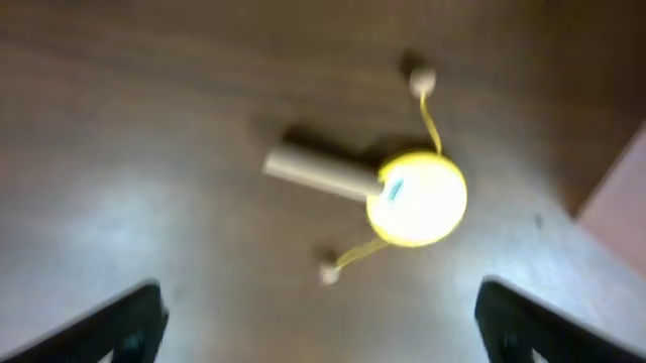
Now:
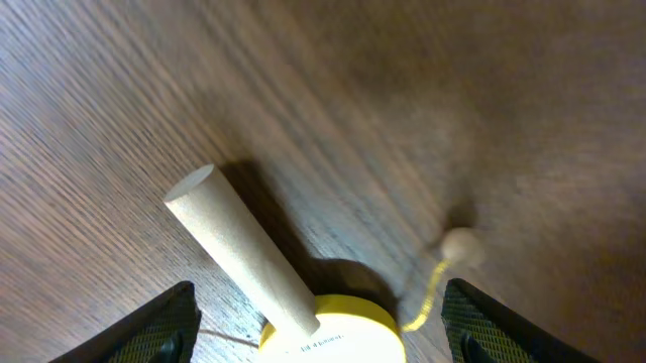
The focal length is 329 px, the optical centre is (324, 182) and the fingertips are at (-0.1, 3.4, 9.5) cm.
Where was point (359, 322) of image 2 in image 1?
[407, 164]
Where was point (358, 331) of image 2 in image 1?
[411, 170]
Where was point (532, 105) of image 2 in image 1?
out of view
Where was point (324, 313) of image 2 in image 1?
[383, 174]
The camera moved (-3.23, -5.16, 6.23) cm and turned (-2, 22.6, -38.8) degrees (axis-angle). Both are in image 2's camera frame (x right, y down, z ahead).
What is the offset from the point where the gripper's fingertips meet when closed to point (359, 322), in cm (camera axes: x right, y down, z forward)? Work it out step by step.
In image 1: (407, 164)
Lens distortion: small
Without the rotation = (407, 164) rotated by (2, -22.6, 38.8) degrees = (282, 166)
Shift in y = 166 - 322 = -156 px
Pixels from centre = 166 - 182 = -16 px
Depth = (focal length * move down - pixels from centre * move ahead) / shift = (329 * (-5.16) - (-16) * 6.23) / (-156) = (-1697.64 - (-99.68)) / (-156) = -1597.96 / (-156) = 10.2 cm
Right of the camera = (x - centre x) * depth / focal length = (359 - 324) * 10.2 / 329 = 1.1 cm
Down from the camera = (y - centre y) * depth / focal length = (322 - 182) * 10.2 / 329 = 4.3 cm
From the fingertips = (right, down, depth) - fingertips = (1.1, 4.3, 10.2) - (-0.1, 3.4, 9.5) = (1.2, 0.9, 0.7) cm
Would closing now pinch that exact spot? maybe
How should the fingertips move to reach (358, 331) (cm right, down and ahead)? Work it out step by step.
In image 1: (411, 170)
Lens distortion: small
Without the rotation = (411, 170) rotated by (2, -22.6, 38.8) degrees = (281, 173)
Shift in y = 173 - 331 = -158 px
Pixels from centre = 173 - 182 = -9 px
Depth = (focal length * move down - pixels from centre * move ahead) / shift = (329 * (-5.16) - (-9) * 6.23) / (-158) = (-1697.64 - (-56.07)) / (-158) = -1641.57 / (-158) = 10.4 cm
Right of the camera = (x - centre x) * depth / focal length = (358 - 324) * 10.4 / 329 = 1.1 cm
Down from the camera = (y - centre y) * depth / focal length = (331 - 182) * 10.4 / 329 = 4.7 cm
From the fingertips = (right, down, depth) - fingertips = (1.1, 4.7, 10.4) - (-0.1, 3.4, 9.5) = (1.2, 1.3, 0.9) cm
Would closing now pinch that exact spot? maybe
